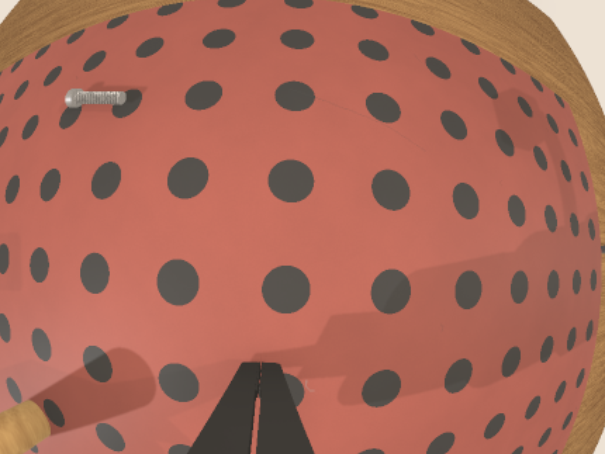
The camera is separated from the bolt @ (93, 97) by 10.3 centimetres.
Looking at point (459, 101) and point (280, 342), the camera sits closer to point (280, 342).
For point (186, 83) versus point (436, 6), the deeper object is point (436, 6).
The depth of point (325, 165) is 11.8 centimetres.
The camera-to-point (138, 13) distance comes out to 12.8 centimetres.
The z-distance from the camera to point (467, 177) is 12.7 centimetres.
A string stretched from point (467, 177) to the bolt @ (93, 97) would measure 21.6 centimetres.
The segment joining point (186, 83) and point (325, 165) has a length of 8.8 centimetres.
